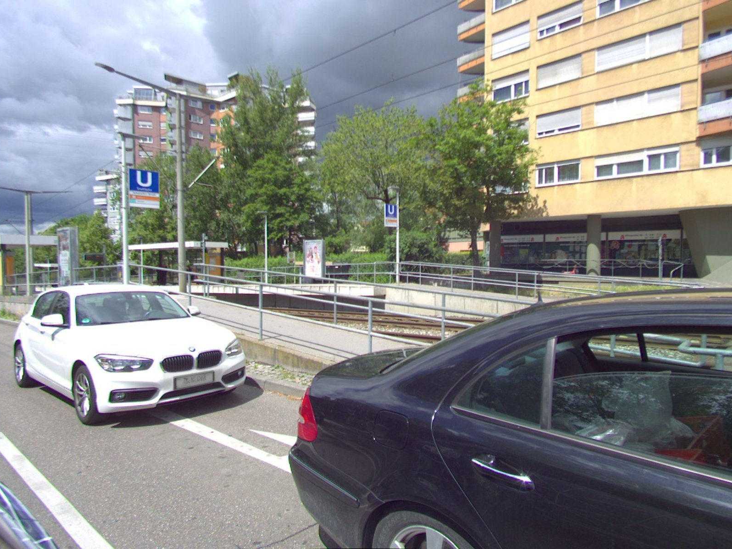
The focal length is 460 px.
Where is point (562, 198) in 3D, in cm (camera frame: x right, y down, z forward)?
(1098, -415, 2549)

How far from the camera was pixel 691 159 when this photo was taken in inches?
838

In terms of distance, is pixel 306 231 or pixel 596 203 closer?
pixel 596 203

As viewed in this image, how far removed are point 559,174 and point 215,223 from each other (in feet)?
129

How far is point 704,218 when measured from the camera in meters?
22.0

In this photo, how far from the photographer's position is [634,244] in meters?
26.8

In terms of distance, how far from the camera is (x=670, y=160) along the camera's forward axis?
2211cm

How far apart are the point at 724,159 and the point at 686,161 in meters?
6.31

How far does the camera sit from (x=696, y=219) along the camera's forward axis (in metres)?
22.2

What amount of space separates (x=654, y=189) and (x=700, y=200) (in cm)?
196

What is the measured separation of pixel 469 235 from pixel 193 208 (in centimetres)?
4035

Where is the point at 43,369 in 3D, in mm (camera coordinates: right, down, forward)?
(-3939, 1126, 5594)

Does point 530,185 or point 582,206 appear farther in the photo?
point 530,185

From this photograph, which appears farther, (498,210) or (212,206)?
(212,206)

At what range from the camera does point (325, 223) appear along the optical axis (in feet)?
181

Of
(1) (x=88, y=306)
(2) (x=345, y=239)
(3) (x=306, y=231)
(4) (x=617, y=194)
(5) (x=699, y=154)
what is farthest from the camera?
(2) (x=345, y=239)

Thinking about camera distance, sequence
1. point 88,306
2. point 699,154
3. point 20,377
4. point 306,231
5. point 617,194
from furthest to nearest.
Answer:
point 306,231, point 617,194, point 699,154, point 88,306, point 20,377

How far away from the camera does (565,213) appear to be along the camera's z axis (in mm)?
25397

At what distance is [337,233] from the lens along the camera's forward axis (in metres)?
64.4

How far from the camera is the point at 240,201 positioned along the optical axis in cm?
6025

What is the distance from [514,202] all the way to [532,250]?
6.17m

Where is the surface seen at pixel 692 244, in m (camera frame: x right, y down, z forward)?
(16.36, -1.48, 22.79)

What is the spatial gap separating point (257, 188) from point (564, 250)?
38314 mm
